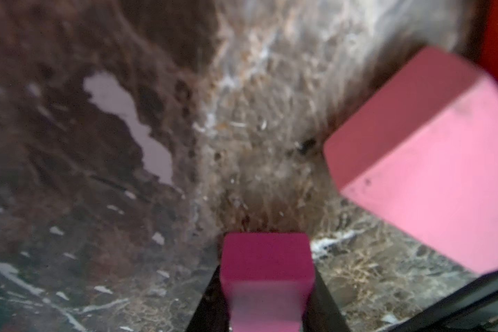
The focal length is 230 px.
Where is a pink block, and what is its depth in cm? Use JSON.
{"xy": [267, 268], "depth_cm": 7.1}
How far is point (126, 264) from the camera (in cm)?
9.3
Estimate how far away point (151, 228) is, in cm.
7.8
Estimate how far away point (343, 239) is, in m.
0.08
